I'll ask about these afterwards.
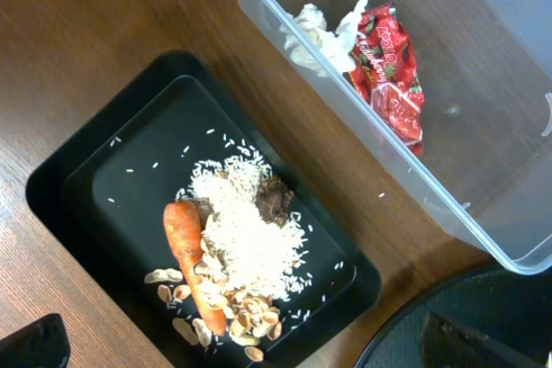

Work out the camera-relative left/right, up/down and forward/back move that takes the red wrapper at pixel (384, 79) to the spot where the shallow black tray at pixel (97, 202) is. 25.8 cm left, then 10.7 cm down, then 2.1 cm forward
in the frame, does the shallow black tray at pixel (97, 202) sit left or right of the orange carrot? left
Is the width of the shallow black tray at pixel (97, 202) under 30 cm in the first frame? yep
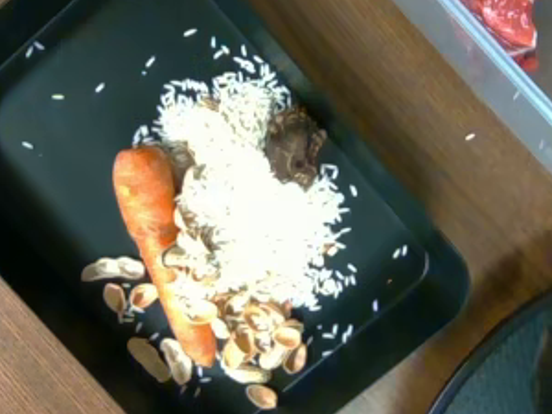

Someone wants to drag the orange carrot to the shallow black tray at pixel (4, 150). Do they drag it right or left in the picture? left
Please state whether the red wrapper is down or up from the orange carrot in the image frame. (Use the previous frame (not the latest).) up
